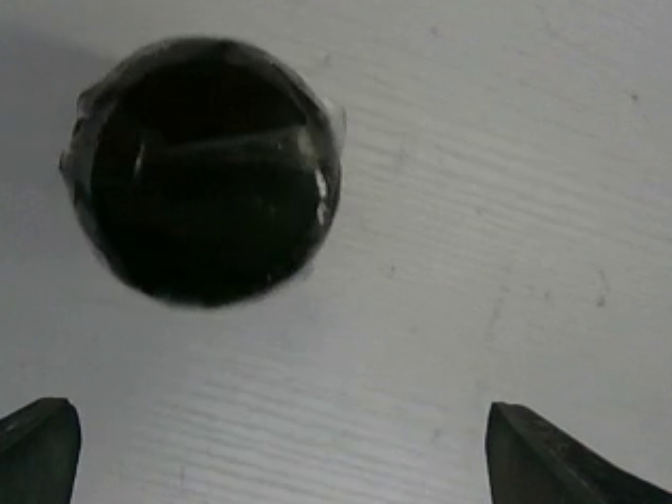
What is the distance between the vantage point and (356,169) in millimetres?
236

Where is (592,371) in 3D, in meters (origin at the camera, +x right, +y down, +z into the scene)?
(0.079, 0.037, 0.259)

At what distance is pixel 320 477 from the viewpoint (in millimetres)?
247

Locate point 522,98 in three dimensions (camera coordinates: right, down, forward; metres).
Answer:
(0.053, -0.043, 0.243)

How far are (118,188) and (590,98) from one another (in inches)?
6.55

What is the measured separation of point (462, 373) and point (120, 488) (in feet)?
0.350

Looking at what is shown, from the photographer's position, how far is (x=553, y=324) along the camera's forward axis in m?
0.255

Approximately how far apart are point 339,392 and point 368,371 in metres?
0.011

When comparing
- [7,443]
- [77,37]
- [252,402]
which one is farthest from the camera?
[252,402]

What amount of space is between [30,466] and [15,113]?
0.122 meters

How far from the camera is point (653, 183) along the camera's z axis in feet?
0.834

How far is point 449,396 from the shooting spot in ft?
0.824

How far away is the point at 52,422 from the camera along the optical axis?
13.3 centimetres

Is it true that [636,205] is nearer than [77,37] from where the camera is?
No

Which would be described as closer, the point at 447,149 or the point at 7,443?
the point at 7,443

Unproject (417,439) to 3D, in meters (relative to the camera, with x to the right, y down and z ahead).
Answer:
(0.025, 0.057, 0.251)

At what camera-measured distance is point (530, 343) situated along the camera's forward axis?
254 millimetres

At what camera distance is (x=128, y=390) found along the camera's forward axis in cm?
23.2

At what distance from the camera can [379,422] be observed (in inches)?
9.77

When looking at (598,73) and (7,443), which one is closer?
(7,443)

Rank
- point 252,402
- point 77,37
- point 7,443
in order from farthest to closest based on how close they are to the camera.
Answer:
point 252,402
point 77,37
point 7,443
